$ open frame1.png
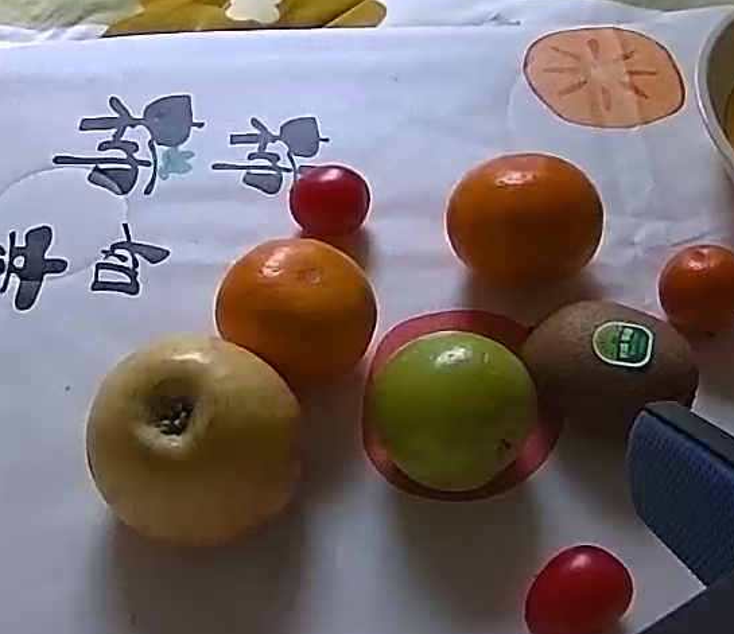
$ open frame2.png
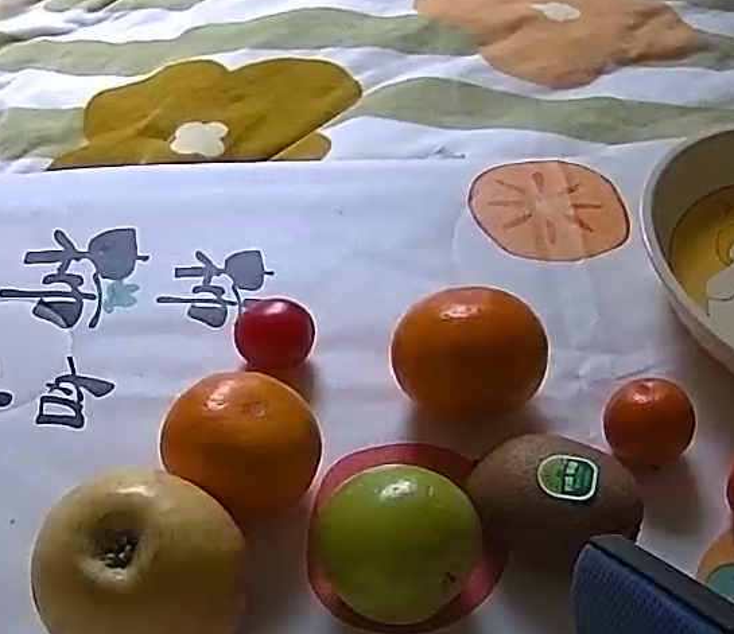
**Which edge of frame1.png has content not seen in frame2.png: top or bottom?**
bottom

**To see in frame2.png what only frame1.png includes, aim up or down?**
down

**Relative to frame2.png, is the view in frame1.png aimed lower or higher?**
lower

